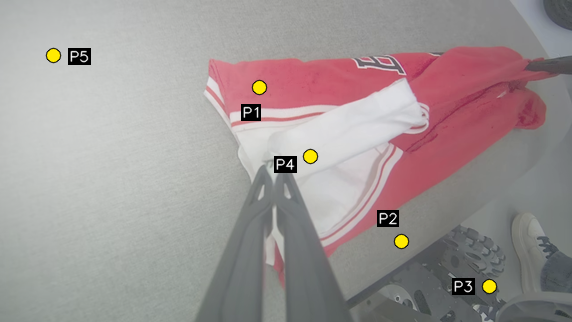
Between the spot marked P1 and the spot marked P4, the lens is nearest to the spot marked P4.
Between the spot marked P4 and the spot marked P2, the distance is 16 centimetres.
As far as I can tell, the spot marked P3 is 56 centimetres from the camera.
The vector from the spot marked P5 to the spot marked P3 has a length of 95 centimetres.
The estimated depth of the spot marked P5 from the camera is 18 centimetres.
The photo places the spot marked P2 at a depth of 23 centimetres.
